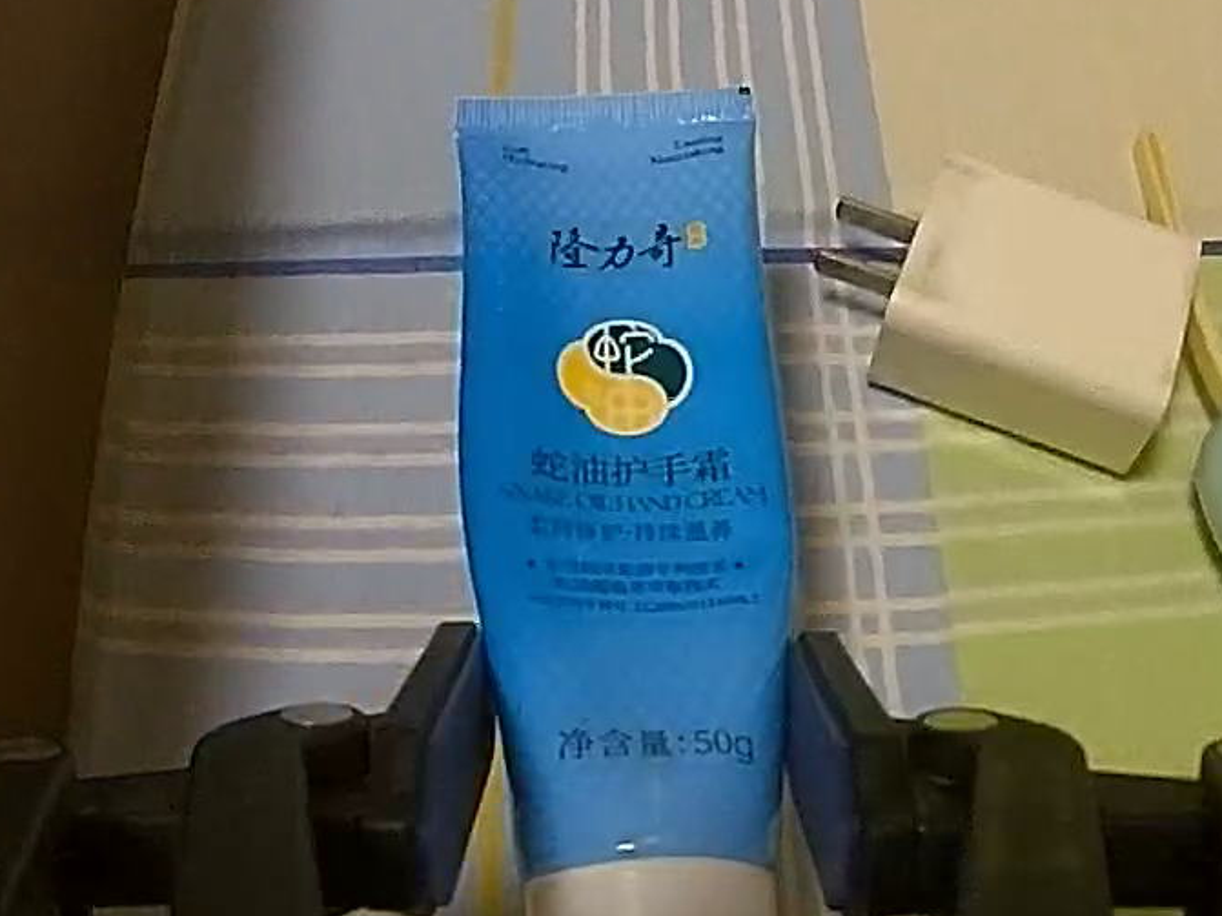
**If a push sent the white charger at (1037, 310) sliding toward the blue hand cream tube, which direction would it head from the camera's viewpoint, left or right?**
Left

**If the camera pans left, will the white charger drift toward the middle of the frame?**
No

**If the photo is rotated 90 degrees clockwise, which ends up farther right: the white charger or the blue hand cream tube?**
The white charger

